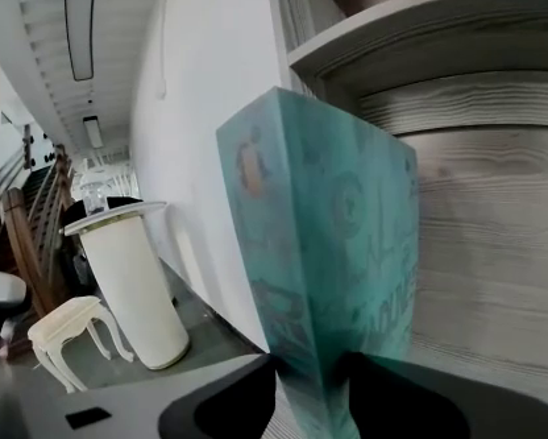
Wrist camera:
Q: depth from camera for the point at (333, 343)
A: 72 mm
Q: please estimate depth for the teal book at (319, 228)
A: 68 mm
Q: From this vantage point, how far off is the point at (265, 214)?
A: 71 mm
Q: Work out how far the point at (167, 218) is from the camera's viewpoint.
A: 1477 mm
